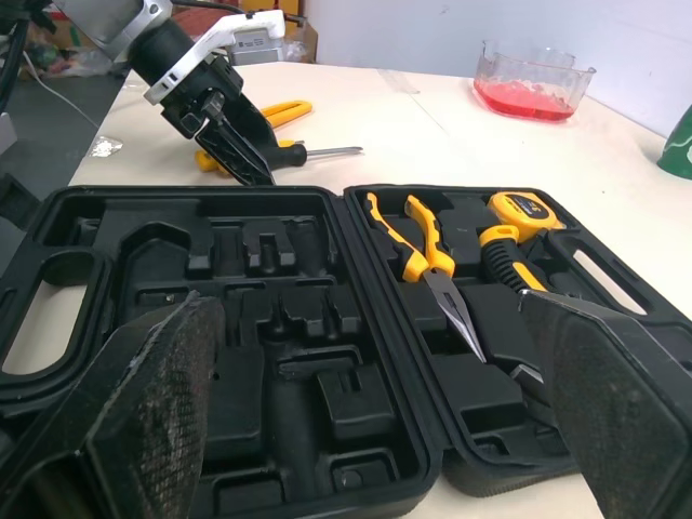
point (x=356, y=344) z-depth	23.1 cm
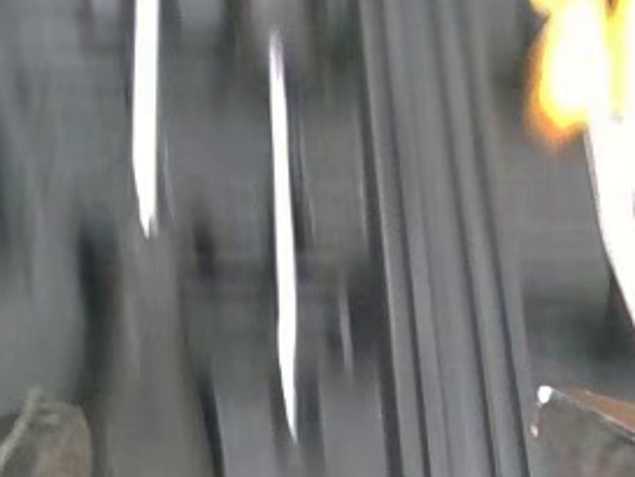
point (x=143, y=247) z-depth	17.6 cm
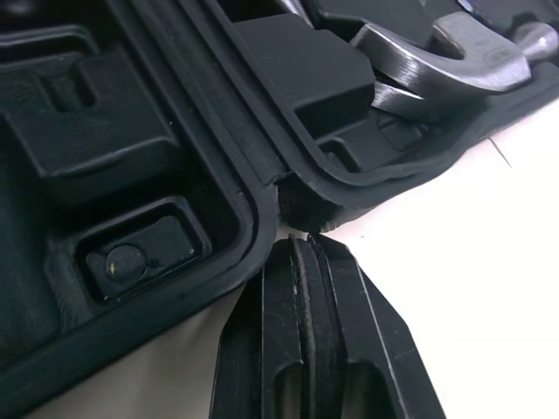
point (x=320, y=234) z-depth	9.3 cm
